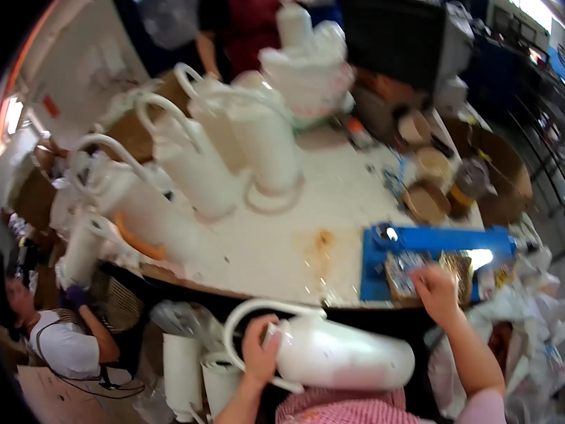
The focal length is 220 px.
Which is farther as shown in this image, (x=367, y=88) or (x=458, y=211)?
(x=367, y=88)

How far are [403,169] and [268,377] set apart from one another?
719mm

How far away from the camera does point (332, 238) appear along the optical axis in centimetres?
58.3

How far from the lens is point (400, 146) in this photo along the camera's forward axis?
2.190ft

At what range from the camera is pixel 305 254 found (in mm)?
579

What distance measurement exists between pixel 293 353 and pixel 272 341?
4.6 cm

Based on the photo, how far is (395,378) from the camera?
321 mm

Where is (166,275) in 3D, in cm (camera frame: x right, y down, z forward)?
(-40.0, 20.9, 64.5)

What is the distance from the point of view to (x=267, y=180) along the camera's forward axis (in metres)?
0.72

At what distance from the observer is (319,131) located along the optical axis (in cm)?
81.9

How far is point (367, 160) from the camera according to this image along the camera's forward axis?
696 mm

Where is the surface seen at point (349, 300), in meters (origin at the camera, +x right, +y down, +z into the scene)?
(0.160, 0.216, 0.482)

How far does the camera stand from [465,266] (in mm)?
402

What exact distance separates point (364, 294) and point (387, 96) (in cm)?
60.8

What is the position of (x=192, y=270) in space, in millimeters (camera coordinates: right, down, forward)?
(-288, 178, 626)

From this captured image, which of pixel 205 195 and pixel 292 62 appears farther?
pixel 205 195

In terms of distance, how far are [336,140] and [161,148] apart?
0.60m

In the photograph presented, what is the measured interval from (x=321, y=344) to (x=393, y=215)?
41.9 cm

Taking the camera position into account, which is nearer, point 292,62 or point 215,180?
point 292,62

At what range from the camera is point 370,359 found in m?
0.33

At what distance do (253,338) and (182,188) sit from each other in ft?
1.58
